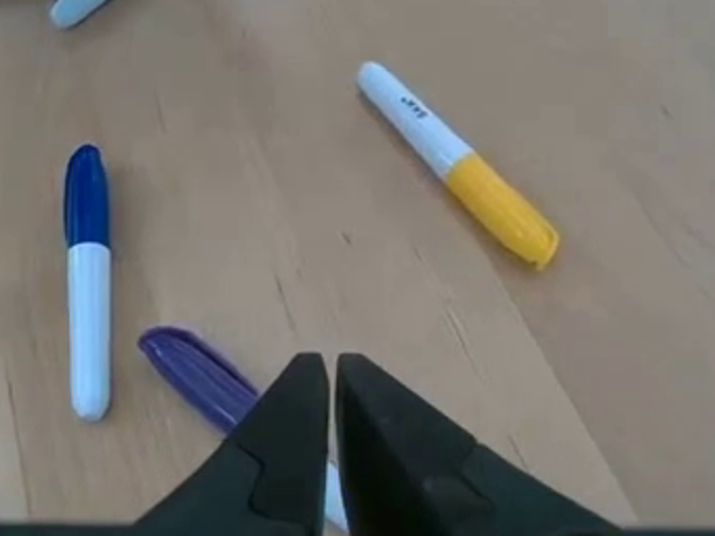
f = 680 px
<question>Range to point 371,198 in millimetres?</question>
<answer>211 mm</answer>
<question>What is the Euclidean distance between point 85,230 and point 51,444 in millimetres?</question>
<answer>63 mm</answer>
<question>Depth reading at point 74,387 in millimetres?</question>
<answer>176 mm</answer>
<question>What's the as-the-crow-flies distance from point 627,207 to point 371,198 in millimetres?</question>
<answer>73 mm</answer>
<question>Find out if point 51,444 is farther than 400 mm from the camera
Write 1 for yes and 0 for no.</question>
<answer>0</answer>
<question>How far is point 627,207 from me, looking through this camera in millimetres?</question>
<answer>208 mm</answer>
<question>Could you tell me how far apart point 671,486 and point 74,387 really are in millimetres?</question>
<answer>151 mm</answer>
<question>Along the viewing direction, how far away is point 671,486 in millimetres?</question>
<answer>171 mm</answer>
